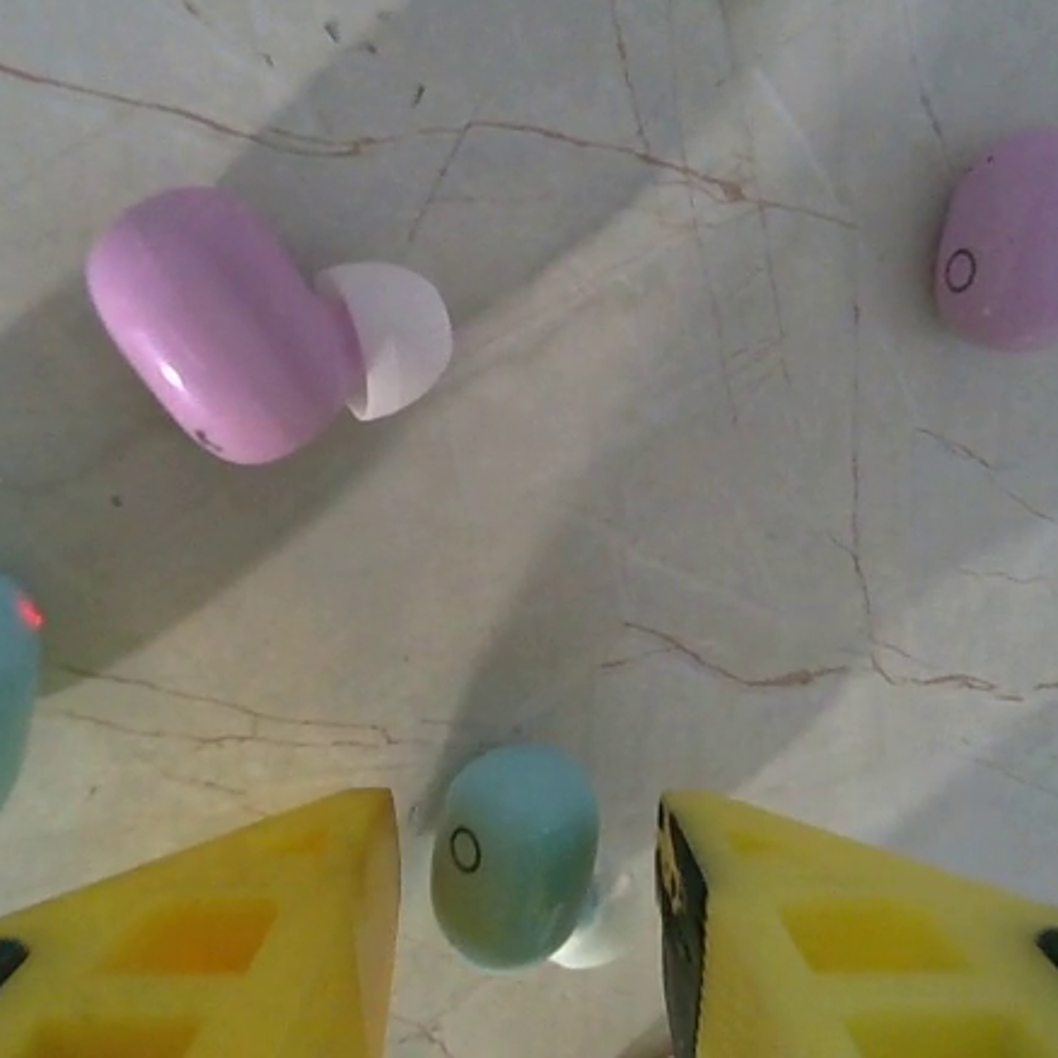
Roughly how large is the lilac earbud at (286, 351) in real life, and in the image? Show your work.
Actual size ≈ 2.5 cm
Endpoints: (87, 267), (407, 403)
Size in pixels = √((407 - 87)² + (403 - 267)²) = 348 px
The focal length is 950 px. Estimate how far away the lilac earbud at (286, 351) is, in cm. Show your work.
Depth = focal length × actual size / size in pixels = 950 × 2.5 / 348 = 6.8 cm
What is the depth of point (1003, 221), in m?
0.088
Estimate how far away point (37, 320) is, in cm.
7.6
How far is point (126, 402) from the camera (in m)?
0.079
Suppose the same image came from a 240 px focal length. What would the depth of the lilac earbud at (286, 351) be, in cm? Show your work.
Depth = focal length × actual size / size in pixels = 240 × 2.5 / 348 = 1.7 cm
